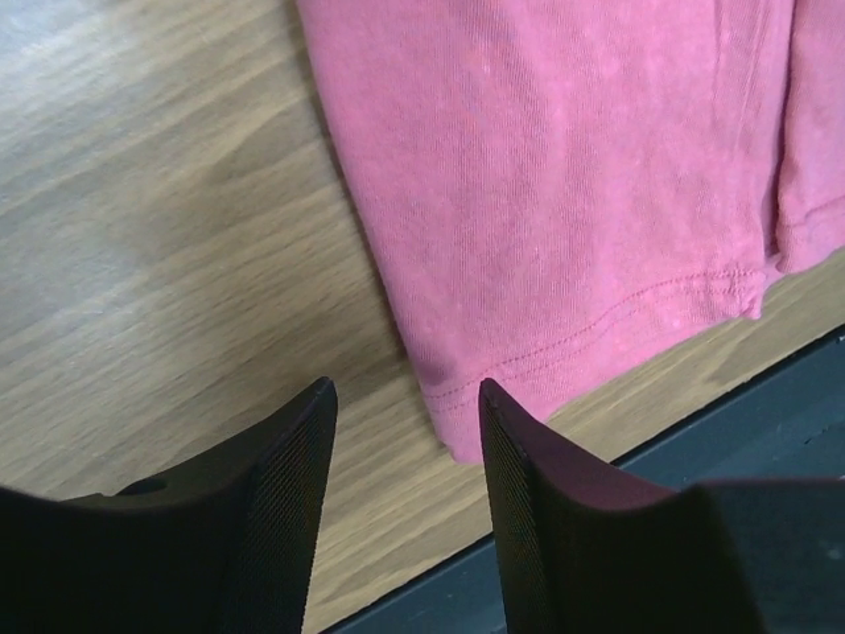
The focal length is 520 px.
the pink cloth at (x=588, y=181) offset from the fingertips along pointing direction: 0.052 metres.
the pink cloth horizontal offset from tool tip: Right: 0.056 metres.
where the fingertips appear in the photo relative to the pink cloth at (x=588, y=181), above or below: Below.
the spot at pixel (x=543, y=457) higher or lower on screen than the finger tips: Lower.
